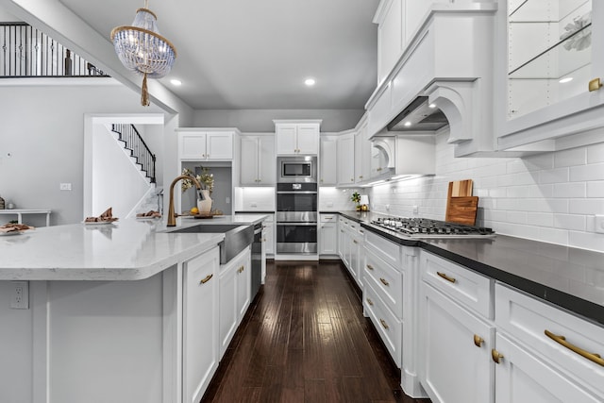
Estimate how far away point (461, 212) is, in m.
2.047
